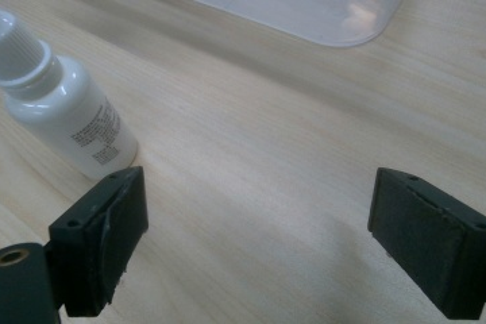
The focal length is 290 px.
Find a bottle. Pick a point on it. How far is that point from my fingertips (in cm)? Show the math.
Where the fingertips would meet: at (253, 179), depth ≈ 11.2 cm
Bottle: at (58, 101), depth ≈ 9.6 cm
Forward = object depth - fingertip depth = 9.6 - 11.2 = -1.6 cm
Right of the fingertips ≈ -6.6 cm
Down from the fingertips ≈ -2.6 cm
Distance = √(forward² + right² + down²) = √((-1.6)² + (-6.6)² + (-2.6)²) = 7.3 cm
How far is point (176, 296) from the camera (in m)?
0.11
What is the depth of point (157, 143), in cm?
14.6
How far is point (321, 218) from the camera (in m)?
0.12
